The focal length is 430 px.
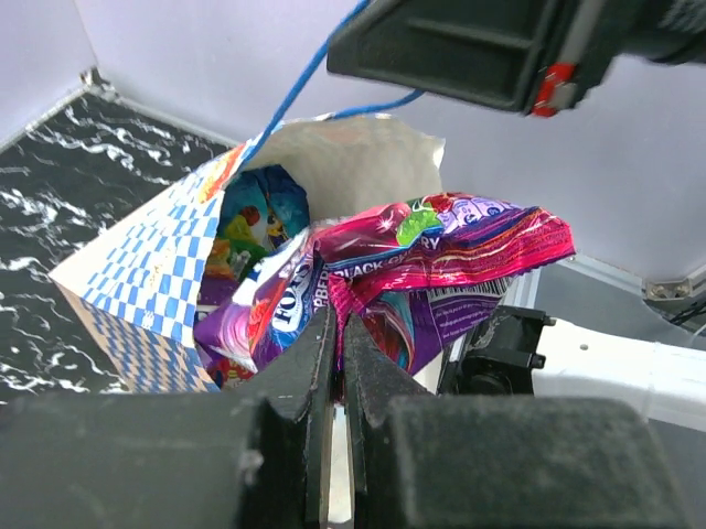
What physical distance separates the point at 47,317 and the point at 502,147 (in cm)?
60.4

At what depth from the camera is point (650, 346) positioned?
35.2 cm

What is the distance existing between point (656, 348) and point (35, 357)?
611mm

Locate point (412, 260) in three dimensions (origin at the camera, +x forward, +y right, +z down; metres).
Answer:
(0.145, 0.022, -0.002)

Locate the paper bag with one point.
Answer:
(143, 276)

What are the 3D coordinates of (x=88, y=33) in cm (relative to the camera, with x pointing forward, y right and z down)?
(72.3, -43.4, -39.6)

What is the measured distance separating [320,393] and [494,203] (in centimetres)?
9.5

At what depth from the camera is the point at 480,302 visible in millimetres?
155

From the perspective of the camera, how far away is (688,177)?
0.51m

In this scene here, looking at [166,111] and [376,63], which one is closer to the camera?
[376,63]

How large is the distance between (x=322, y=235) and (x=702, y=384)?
34.3cm

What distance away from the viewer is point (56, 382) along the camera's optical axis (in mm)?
461

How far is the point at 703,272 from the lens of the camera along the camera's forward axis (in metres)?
0.59

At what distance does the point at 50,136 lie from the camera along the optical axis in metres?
0.67

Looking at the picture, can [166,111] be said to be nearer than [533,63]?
No

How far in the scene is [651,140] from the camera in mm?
492

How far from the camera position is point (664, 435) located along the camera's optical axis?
1.639 feet

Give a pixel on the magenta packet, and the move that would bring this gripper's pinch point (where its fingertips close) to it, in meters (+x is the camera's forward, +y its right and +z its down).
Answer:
(441, 248), offset (-0.006, 0.034, -0.025)

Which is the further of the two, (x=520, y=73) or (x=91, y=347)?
(x=91, y=347)
